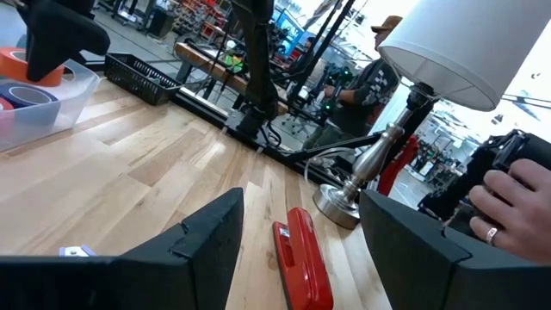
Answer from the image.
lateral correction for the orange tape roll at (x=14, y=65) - 32.2 centimeters left.
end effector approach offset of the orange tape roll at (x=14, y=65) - 24.6 centimeters.
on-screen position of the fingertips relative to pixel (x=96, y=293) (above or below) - Above.
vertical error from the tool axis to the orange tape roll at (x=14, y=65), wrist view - 4.7 centimeters up.
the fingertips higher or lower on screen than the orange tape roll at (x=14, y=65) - Lower.
